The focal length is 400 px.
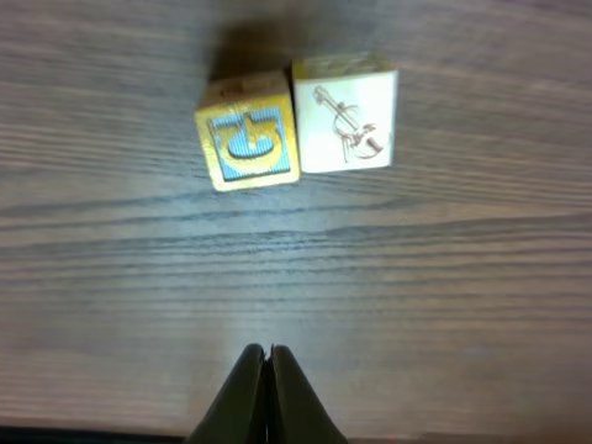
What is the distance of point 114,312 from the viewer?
0.674 feet

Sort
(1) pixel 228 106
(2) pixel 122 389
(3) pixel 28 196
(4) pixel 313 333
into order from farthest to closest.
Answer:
(2) pixel 122 389 > (4) pixel 313 333 > (3) pixel 28 196 > (1) pixel 228 106

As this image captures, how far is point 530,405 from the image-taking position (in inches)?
10.55

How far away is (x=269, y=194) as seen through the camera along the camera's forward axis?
0.171m

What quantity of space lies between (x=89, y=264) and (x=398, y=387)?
194mm

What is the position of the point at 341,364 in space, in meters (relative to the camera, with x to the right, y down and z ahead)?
(0.026, 0.084, 0.237)

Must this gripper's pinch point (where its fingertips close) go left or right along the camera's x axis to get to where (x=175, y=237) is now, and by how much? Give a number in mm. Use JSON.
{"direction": "left", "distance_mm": 48}

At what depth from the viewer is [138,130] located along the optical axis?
0.496 ft

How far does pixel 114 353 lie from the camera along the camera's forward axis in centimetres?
22.4

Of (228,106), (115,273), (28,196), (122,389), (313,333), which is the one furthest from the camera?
(122,389)

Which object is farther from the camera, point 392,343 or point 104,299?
point 392,343

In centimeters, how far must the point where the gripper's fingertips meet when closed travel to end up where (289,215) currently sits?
9.1

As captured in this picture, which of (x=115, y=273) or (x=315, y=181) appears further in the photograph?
(x=115, y=273)

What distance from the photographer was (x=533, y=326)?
0.225 m

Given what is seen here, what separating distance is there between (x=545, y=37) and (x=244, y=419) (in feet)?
0.507

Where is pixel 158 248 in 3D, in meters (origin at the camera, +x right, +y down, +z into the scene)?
(-0.065, 0.012, 0.184)

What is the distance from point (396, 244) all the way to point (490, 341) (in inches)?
3.64

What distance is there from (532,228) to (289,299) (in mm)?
117

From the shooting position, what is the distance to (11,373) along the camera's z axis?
230 mm

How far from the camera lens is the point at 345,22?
0.443ft

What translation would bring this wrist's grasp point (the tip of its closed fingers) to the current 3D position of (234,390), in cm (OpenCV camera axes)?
(-0.3, -0.5, -2.5)

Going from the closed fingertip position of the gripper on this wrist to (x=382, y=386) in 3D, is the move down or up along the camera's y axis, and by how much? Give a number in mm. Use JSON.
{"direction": "down", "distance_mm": 67}

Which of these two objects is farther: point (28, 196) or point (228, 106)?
point (28, 196)

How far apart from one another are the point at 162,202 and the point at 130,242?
2.8 centimetres

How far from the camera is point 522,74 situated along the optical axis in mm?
149

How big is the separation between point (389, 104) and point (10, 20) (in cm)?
12.9

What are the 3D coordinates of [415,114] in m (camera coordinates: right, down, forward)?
(0.045, -0.041, 0.154)
